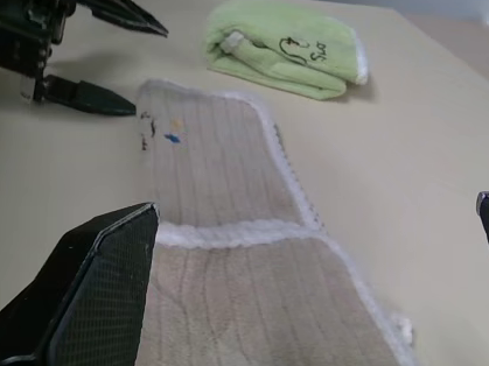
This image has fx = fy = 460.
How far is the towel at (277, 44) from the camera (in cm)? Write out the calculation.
Real size ≈ 16.5 cm
Edges: (208, 25), (368, 69)
Size in pixels = √((368 − 208)² + (69 − 25)²) = 166 px
Depth = focal length × real size ÷ size in pixels = 460 × 16.5 ÷ 166 = 45.7 cm
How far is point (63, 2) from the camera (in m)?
0.310
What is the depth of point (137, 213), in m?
0.089
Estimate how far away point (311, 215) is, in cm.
30.7
